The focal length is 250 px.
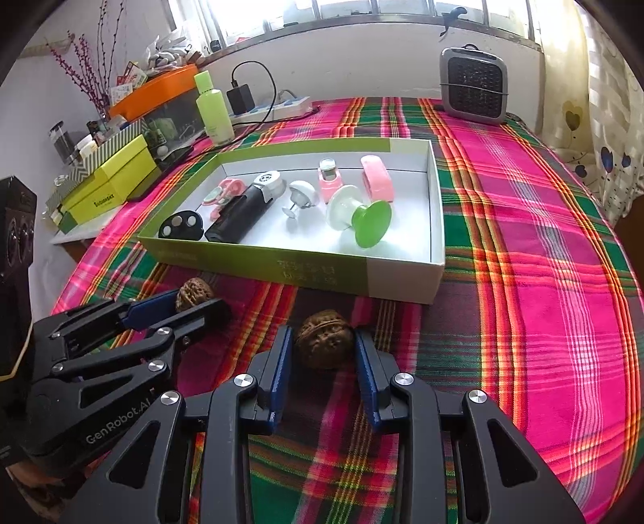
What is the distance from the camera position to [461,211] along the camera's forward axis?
0.171 m

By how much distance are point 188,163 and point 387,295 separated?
0.431 metres

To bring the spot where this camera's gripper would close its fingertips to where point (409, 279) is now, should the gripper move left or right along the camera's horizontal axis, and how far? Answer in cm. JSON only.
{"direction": "right", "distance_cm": 4.3}

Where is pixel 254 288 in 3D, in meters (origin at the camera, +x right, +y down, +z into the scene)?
(-0.044, 0.012, 0.164)

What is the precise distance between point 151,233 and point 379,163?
8.50 inches

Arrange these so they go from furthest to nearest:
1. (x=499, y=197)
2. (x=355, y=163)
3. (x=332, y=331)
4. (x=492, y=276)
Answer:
1. (x=355, y=163)
2. (x=499, y=197)
3. (x=492, y=276)
4. (x=332, y=331)

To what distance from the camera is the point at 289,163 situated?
0.809 ft

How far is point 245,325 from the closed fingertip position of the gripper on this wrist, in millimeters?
51

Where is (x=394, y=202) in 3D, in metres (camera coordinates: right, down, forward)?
(0.060, -0.055, 0.189)

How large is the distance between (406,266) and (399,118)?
0.335 meters

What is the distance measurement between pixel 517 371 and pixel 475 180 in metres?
0.180

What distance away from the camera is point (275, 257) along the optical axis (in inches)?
5.34

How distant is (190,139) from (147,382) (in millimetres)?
695

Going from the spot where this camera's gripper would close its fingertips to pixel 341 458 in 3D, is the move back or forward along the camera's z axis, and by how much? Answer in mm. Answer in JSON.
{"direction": "back", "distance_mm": 39}

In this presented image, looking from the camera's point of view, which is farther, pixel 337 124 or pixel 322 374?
pixel 337 124

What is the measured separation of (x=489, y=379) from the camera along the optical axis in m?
0.096

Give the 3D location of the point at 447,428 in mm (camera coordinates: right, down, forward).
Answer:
(43, 53, 62)

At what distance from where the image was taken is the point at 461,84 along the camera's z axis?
0.263 metres

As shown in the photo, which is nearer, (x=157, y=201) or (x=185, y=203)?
(x=185, y=203)

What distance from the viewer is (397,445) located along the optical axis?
0.089 m

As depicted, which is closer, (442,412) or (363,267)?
(442,412)

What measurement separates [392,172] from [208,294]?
7.49 inches

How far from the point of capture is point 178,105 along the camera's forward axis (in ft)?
1.548

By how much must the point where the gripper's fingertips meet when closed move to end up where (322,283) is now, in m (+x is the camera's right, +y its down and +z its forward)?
(0.000, -0.029, 0.013)

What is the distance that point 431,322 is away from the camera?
124 mm

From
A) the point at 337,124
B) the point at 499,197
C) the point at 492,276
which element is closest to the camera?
the point at 492,276

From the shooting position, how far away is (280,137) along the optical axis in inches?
13.46
